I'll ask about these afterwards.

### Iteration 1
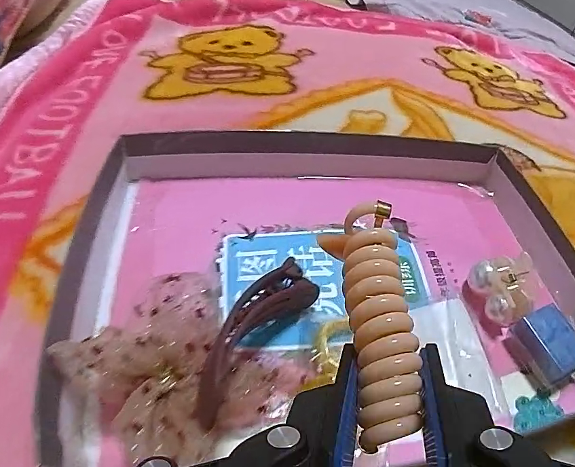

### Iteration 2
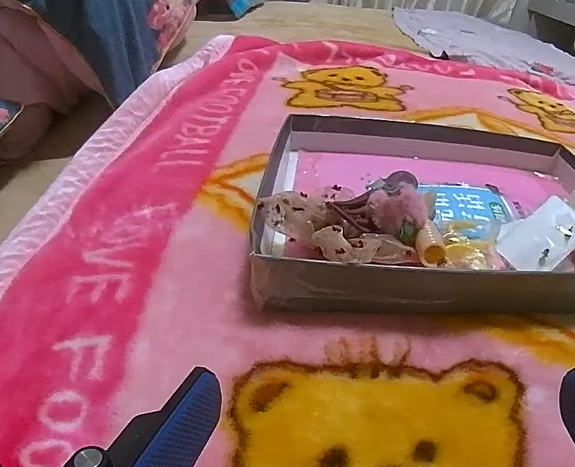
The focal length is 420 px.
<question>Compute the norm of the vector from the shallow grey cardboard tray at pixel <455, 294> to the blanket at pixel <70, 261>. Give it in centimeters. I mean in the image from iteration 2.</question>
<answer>26.6cm</answer>
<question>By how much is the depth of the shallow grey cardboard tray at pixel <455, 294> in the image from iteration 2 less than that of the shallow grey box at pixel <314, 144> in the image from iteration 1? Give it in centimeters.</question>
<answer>8.0cm</answer>
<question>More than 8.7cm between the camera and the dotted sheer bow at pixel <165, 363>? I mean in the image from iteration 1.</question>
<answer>yes</answer>
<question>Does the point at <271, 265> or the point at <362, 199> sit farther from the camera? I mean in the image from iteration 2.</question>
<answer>the point at <362, 199></answer>
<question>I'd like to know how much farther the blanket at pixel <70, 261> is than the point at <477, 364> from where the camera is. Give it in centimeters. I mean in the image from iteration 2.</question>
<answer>8.0cm</answer>
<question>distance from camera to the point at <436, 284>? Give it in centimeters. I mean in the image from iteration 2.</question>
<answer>21.8cm</answer>
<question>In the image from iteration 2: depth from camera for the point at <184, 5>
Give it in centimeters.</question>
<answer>55.5cm</answer>
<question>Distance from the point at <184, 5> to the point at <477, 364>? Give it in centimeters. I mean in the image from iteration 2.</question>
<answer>60.6cm</answer>
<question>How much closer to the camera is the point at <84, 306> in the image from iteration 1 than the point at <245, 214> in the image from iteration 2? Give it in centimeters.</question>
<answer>12.3cm</answer>
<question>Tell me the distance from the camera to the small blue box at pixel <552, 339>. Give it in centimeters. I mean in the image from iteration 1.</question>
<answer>19.0cm</answer>
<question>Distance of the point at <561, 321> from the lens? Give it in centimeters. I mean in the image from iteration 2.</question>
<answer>22.4cm</answer>
